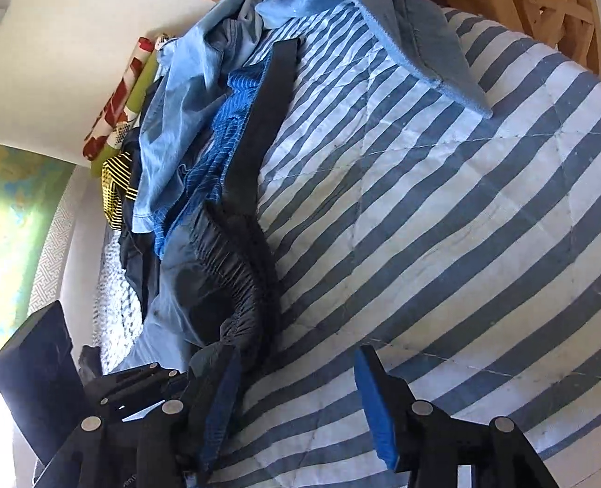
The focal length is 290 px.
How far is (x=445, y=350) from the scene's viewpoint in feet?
0.313

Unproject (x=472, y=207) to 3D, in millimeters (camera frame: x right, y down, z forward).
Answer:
(70, -17, 102)

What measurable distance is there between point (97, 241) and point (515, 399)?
5.720 ft

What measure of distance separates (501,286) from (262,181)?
181mm

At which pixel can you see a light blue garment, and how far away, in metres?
(183, 109), 0.309 metres

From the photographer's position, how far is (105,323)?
0.712m

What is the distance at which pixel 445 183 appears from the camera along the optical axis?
11.3cm

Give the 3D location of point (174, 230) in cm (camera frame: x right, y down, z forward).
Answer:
(-9.9, -1.2, 21.2)

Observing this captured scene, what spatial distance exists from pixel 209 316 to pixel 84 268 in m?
1.418

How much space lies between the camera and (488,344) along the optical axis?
0.083m

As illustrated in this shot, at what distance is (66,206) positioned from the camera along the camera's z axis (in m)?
1.262

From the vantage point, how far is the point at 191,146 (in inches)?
12.96

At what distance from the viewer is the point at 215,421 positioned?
7.3cm

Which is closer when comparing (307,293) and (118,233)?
(307,293)

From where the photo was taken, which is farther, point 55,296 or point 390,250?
point 55,296

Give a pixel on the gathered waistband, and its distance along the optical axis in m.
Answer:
(239, 275), 0.169 m

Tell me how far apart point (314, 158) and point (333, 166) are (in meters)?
0.020

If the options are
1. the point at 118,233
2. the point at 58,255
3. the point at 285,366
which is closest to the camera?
the point at 285,366

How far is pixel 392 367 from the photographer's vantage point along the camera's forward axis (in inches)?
4.32
